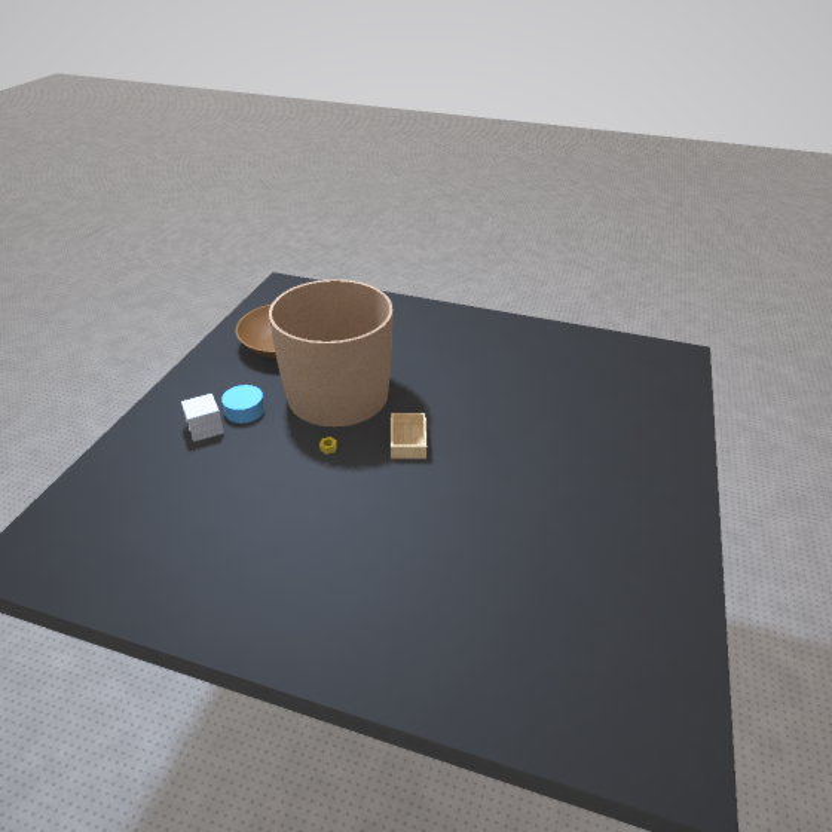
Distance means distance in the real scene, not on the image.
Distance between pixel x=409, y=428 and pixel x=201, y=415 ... 26.7 centimetres
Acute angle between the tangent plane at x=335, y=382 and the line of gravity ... 3°
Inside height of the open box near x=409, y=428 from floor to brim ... 1.8 centimetres
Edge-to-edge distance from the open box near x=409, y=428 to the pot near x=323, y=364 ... 2.9 centimetres
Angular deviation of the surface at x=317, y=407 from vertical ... 5°
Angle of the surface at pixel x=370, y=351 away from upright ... 1°
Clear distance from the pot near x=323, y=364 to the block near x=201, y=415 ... 9.0 centimetres
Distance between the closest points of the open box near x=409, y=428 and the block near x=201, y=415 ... 21.9 centimetres
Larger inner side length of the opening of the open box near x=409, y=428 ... 6.0 centimetres
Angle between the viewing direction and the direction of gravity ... 50°
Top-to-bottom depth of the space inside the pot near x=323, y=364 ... 13.2 centimetres
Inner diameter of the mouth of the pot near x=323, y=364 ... 15.0 centimetres
